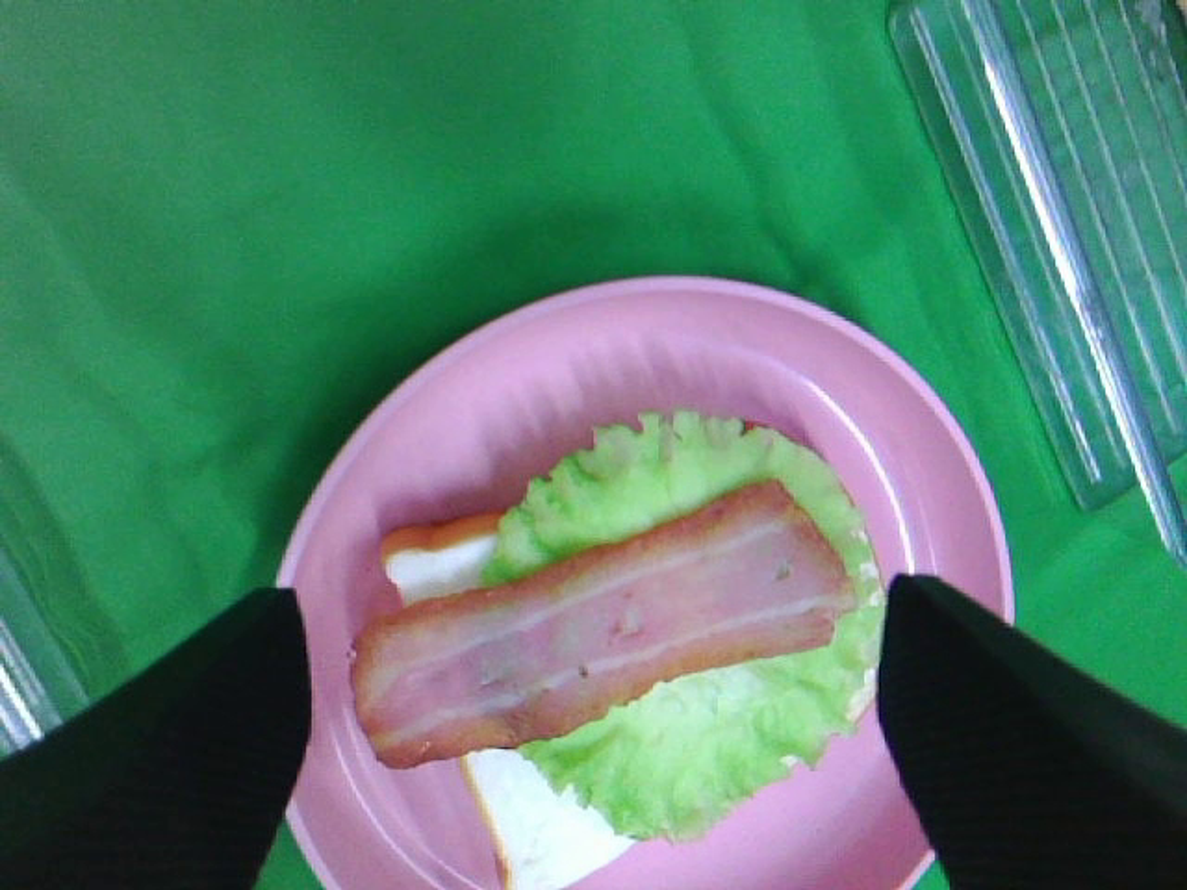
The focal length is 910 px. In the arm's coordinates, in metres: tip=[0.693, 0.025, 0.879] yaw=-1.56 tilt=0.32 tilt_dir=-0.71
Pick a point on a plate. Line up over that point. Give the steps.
Plate: pixel (516, 394)
Spot straight below the gripper: (473, 455)
Offset right in the picture ~ 0.011 m
Offset up in the picture ~ 0.018 m
Picture right, in the arm's axes = (cos(yaw), sin(yaw)) = (cos(-1.56), sin(-1.56)) = (0.011, -1.000)
Picture up, in the arm's axes = (-sin(yaw), cos(yaw)) = (1.000, 0.011)
Move = offset right * picture right + offset up * picture up = 0.011 * (0.011, -1.000) + 0.018 * (1.000, 0.011) = (0.018, -0.011) m
Goal = tip + move = (0.693, 0.025) + (0.018, -0.011) = (0.711, 0.014) m
Distance to move = sqrt(0.018**2 + (-0.011)**2) = 0.021 m
Lined up already (within 0.02 m)? 0.021 >= 0.02, so no
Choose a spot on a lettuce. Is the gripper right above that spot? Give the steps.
Lettuce: pixel (677, 755)
Spot straight below the gripper: (473, 455)
Offset right in the picture ~ 0.055 m
Offset up in the picture ~ -0.082 m
Picture right, in the arm's axes = (cos(yaw), sin(yaw)) = (cos(-1.56), sin(-1.56)) = (0.011, -1.000)
Picture up, in the arm's axes = (-sin(yaw), cos(yaw)) = (1.000, 0.011)
Move = offset right * picture right + offset up * picture up = 0.055 * (0.011, -1.000) + (-0.082) * (1.000, 0.011) = (-0.081, -0.056) m
Goal = tip + move = (0.693, 0.025) + (-0.081, -0.056) = (0.612, -0.031) m
Distance to move = sqrt((-0.081)**2 + (-0.056)**2) = 0.098 m
Lined up (within 0.02 m)? 0.098 >= 0.02, so no
